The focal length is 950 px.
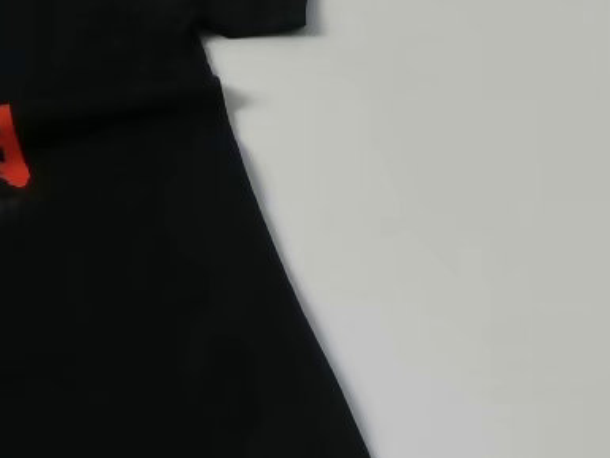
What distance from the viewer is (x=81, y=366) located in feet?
1.35

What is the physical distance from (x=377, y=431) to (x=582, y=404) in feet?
0.29

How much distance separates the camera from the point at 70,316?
430 mm

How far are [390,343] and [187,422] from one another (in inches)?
3.82

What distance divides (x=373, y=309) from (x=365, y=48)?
18.6 centimetres

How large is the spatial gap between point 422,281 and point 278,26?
20.0cm

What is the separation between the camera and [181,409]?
1.311 feet

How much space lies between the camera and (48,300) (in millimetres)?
435

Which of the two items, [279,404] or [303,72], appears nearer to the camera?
[279,404]

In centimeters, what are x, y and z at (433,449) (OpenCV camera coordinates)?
(5.2, 8.9, 39.7)

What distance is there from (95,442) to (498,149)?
25.7 centimetres

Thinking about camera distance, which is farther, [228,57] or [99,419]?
[228,57]

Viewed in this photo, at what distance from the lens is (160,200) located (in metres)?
0.48

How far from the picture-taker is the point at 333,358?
42.3 cm

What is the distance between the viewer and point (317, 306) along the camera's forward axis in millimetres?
441

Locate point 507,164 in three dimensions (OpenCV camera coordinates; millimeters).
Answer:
(106, -34, 503)

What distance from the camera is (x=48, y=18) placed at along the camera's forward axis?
0.57 meters

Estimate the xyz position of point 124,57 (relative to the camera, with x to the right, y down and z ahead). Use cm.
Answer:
(-10.4, -9.9, 54.5)

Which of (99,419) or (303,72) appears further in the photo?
(303,72)

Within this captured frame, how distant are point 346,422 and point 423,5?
29.4cm

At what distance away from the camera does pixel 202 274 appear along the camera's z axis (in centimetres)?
44.7
